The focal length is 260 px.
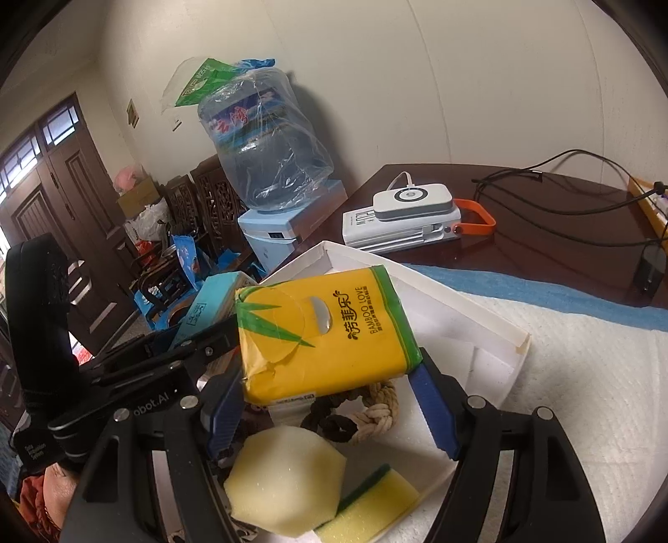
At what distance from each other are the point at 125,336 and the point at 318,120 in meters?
2.74

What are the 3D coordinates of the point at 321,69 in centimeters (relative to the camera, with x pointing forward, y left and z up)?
(51.2, 2.6, 57.0)

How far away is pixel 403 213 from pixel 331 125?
522 millimetres

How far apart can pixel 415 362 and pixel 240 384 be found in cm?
7.1

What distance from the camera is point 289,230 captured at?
0.63m

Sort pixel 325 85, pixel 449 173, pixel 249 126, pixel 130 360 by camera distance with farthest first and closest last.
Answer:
pixel 325 85
pixel 249 126
pixel 449 173
pixel 130 360

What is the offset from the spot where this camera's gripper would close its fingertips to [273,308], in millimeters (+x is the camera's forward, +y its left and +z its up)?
(-23, 25, 26)

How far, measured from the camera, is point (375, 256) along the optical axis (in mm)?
258

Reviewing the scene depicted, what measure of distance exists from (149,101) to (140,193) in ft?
2.88

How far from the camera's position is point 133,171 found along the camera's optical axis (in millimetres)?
1616

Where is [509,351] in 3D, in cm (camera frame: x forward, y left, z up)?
(15.5, -13.5, -5.2)

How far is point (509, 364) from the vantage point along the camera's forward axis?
15.8cm

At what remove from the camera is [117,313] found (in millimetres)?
2070

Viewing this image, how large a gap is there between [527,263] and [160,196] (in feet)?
7.88

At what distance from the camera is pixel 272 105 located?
19.41 inches

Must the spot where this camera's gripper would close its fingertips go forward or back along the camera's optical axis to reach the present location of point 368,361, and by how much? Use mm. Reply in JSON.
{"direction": "back", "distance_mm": 31}

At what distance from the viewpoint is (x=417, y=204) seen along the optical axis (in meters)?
0.27

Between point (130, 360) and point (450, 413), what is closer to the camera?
point (450, 413)

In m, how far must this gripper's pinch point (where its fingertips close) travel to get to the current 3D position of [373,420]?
0.05

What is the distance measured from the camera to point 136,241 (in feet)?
5.74

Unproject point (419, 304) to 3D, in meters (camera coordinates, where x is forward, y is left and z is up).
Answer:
(0.225, -0.081, -0.020)

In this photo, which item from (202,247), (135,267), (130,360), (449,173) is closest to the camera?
(130,360)

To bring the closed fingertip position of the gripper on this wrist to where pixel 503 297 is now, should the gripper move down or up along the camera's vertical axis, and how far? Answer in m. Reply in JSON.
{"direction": "up", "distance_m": 0.022}

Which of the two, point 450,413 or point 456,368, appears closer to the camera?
point 450,413

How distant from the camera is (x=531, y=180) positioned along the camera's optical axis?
352 millimetres

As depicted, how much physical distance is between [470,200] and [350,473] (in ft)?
1.31

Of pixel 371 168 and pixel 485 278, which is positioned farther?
pixel 371 168
